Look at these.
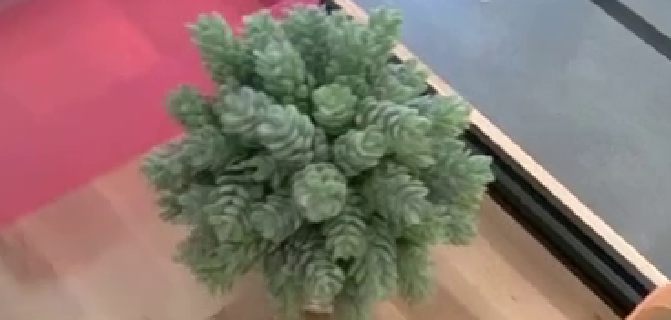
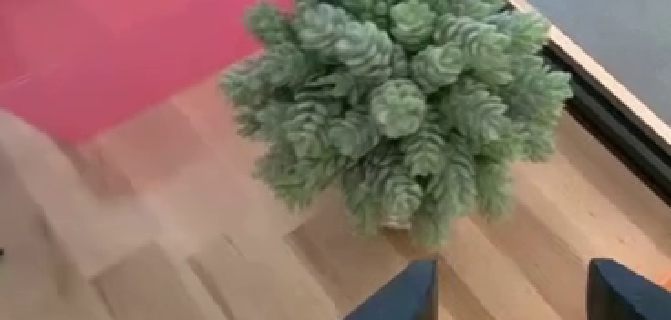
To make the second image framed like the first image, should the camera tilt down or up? up
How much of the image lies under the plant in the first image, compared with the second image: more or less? less
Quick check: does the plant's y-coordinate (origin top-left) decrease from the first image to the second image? yes
